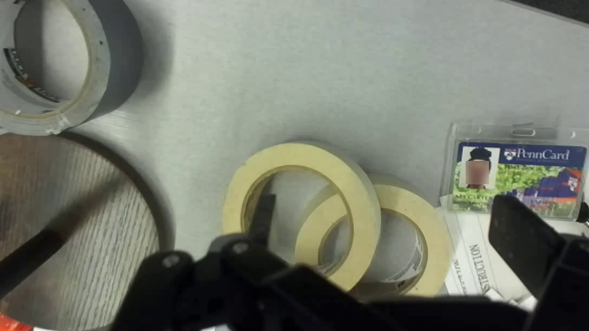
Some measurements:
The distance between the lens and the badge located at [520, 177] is 28 cm.
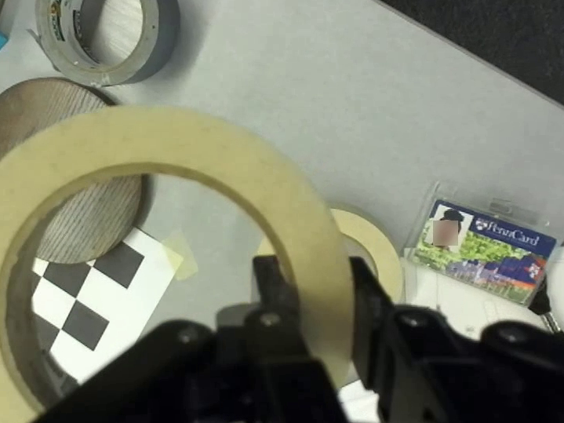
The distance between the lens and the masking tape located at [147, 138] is 15 cm.
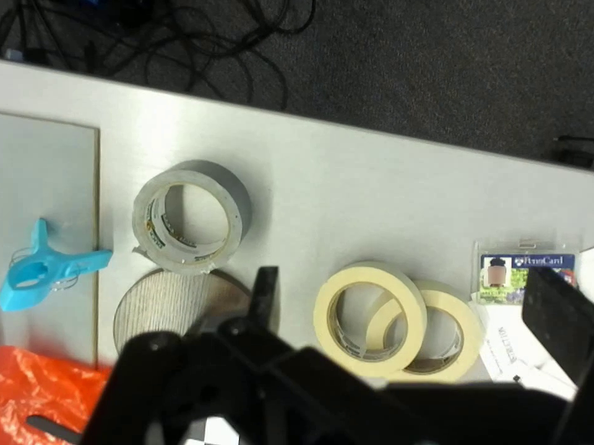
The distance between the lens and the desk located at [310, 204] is 46 cm.
